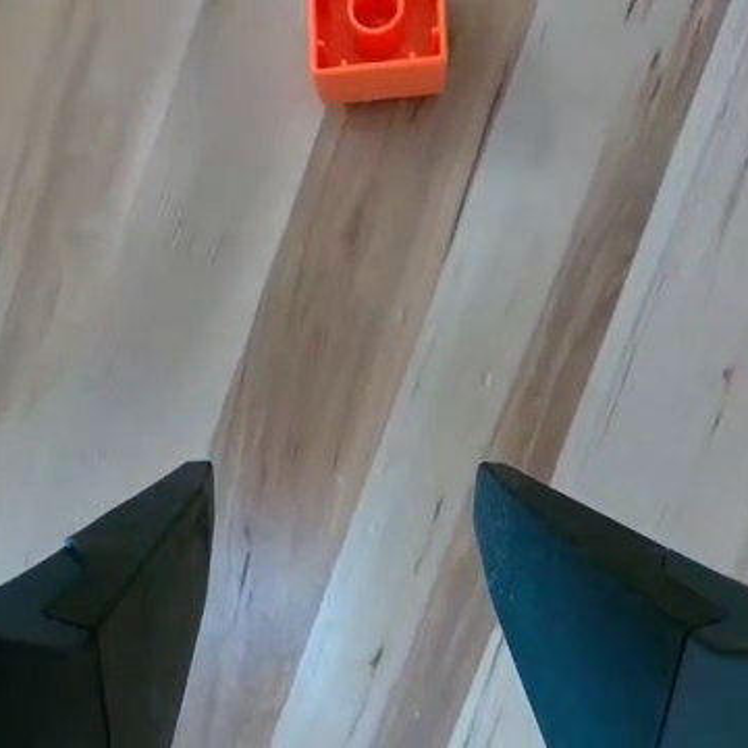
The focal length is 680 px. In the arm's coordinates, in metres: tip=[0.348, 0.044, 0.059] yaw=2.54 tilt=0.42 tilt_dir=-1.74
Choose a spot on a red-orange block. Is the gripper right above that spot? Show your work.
Red-orange block: at (377, 48)
Going straight down, the gripper lands at: (382, 459)
Offset right in the picture ≈ 0.000 m
Offset up in the picture ≈ 0.102 m
Picture right, in the arm's axes = (cos(yaw), sin(yaw)) = (cos(2.54), sin(2.54)) = (-0.824, 0.566)
Picture up, in the arm's axes = (-sin(yaw), cos(yaw)) = (-0.566, -0.824)
Move = offset right × picture right + offset up × picture up = 0.000 × (-0.824, 0.566) + 0.102 × (-0.566, -0.824) = (-0.058, -0.084) m
Goal = tip + move = (0.348, 0.044) + (-0.058, -0.084) = (0.290, -0.040) m
Distance to move = √((-0.058)² + (-0.084)²) = 0.102 m
Lined up (within 0.02 m)? 0.102 ≥ 0.02, so no
